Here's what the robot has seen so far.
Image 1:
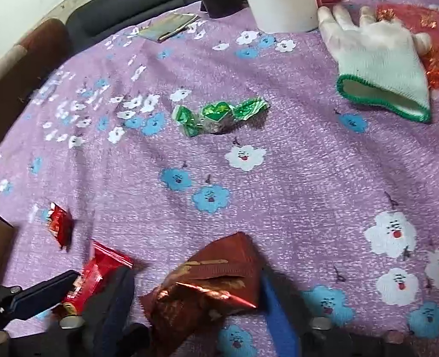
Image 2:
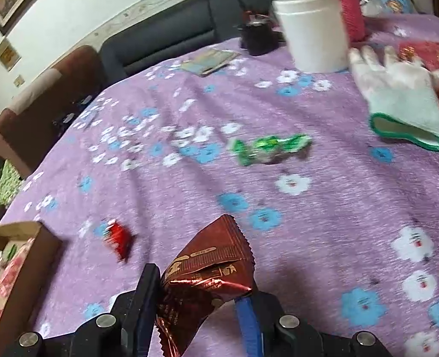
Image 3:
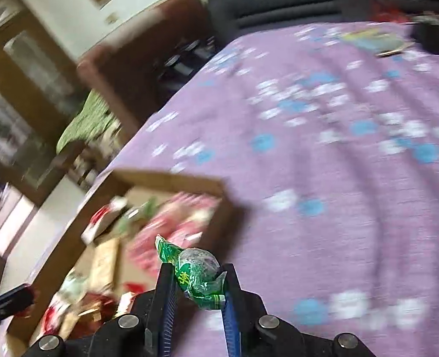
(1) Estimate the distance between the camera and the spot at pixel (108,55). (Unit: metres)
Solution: About 1.142 meters.
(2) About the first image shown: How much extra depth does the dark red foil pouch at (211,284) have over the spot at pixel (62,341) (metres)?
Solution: About 0.048 meters.
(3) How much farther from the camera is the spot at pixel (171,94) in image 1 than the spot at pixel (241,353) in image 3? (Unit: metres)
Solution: 0.182 meters.
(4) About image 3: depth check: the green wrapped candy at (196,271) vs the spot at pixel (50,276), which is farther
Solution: The spot at pixel (50,276).
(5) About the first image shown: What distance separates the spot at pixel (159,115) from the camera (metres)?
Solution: About 0.229 meters.
